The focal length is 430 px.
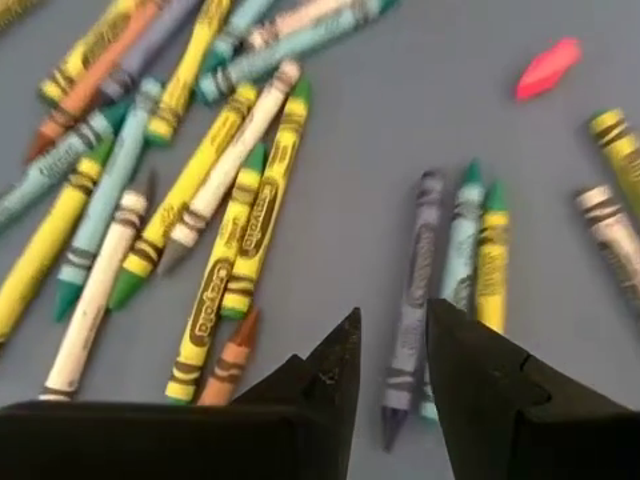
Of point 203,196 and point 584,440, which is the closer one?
point 584,440

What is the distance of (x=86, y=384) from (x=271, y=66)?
128 millimetres

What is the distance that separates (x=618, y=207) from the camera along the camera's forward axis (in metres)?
0.149

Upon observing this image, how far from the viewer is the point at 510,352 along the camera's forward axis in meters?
0.073

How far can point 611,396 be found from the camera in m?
0.133

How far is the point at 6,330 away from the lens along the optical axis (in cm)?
14.2

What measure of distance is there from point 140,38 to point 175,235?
8.2 cm

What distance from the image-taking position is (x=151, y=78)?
169 mm

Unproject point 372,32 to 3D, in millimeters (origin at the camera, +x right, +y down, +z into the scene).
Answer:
(21, -83, 172)

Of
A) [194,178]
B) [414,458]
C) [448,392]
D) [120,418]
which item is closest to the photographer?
[120,418]

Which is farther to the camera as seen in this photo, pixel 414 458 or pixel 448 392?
pixel 414 458

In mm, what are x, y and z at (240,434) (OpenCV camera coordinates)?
(-6, 15, 34)

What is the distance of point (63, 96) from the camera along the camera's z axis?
0.164 m

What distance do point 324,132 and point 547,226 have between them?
3.43 inches

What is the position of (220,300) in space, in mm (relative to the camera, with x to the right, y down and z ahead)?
(-32, 20, 142)

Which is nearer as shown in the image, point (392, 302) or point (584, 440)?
point (584, 440)

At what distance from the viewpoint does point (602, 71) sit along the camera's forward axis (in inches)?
6.47

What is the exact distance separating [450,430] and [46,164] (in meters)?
0.154

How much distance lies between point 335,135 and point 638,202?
0.111m

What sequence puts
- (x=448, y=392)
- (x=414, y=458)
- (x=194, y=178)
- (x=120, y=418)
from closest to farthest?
(x=120, y=418) → (x=448, y=392) → (x=414, y=458) → (x=194, y=178)

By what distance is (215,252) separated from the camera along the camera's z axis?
0.473 ft

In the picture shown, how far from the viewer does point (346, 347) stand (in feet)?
0.247

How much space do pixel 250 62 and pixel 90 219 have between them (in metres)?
0.080
